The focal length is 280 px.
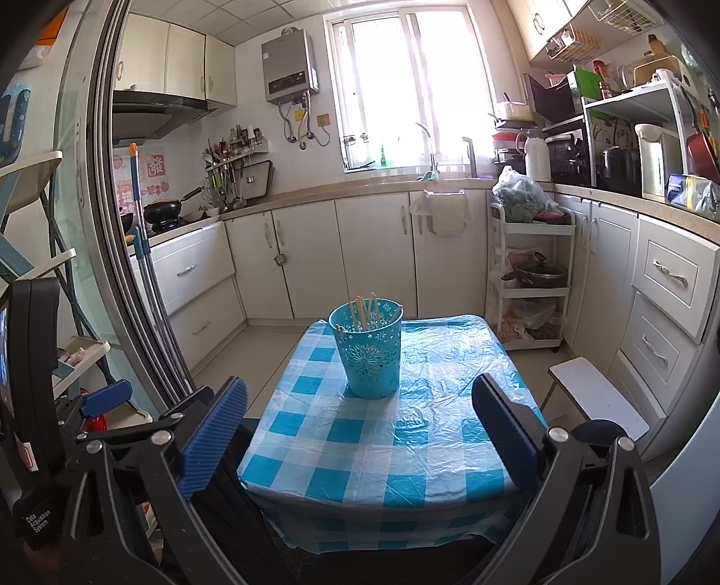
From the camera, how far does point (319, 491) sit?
1.061 feet

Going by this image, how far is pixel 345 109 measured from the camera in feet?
5.18

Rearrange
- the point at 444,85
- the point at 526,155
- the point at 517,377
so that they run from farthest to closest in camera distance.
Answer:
the point at 444,85, the point at 526,155, the point at 517,377

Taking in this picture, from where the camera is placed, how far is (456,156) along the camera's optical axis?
5.144ft

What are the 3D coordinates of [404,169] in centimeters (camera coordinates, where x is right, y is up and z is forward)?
(29.7, 87.1, 167.2)

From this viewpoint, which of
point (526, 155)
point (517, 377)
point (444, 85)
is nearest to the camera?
point (517, 377)

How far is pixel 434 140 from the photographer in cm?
155.6

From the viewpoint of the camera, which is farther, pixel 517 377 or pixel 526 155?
pixel 526 155

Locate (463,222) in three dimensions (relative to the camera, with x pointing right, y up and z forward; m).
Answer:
(0.448, 0.342, 1.109)

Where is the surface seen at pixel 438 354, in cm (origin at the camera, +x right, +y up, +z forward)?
(17.8, -12.0, 59.9)

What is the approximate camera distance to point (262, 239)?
58.19 inches

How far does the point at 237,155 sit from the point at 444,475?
6.979 feet

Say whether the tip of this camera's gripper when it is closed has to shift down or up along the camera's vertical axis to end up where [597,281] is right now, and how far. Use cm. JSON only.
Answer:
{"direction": "up", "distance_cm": 11.4}

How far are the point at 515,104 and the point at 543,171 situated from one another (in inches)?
18.50

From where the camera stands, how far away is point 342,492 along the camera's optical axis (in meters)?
0.32

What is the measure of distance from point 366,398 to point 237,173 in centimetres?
192.1

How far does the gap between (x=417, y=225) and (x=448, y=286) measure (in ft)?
1.15

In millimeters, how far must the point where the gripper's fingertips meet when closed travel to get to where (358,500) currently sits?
292

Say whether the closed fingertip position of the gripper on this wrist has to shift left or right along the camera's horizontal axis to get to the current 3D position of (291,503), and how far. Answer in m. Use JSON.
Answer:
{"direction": "left", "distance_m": 0.101}

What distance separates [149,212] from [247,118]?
3.420 ft

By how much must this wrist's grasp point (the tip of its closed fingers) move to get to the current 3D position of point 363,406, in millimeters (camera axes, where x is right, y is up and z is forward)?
(6, -157, 359)

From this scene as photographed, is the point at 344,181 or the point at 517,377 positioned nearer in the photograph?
the point at 517,377

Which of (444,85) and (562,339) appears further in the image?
(444,85)

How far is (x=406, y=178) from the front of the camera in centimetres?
163.5

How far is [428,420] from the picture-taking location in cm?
43.1

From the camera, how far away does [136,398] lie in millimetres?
451

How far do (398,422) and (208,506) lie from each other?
33.8 centimetres
